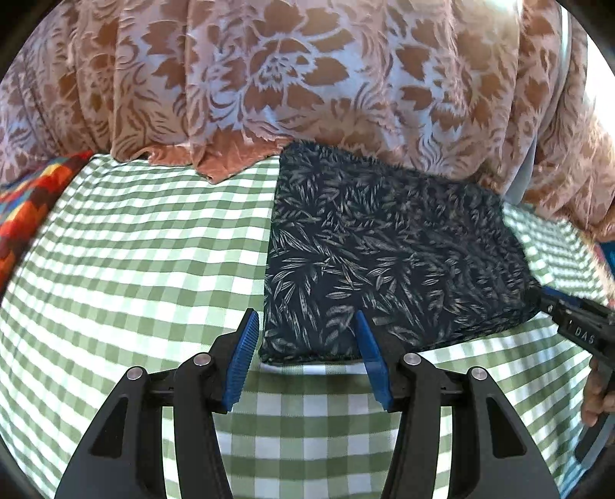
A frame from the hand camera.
I'd like to know the distance between point [448, 217] and point [338, 331]. In millimetres, please. Roughly is fine.
176
Between point [186, 170] and point [448, 217], which is at greater depth?
point [186, 170]
Point [227, 272] vs point [268, 428]: is the first one farther from the camera?
yes
